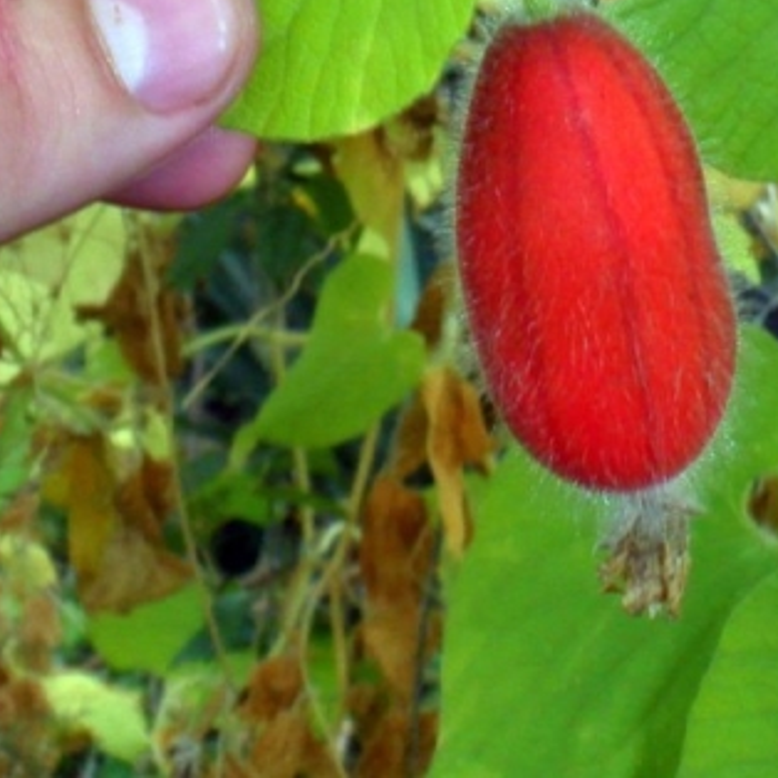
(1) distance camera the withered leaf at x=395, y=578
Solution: Around 51.3 cm.
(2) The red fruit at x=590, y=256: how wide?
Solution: Around 3.3 cm.
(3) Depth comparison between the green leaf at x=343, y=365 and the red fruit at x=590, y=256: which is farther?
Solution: The green leaf.
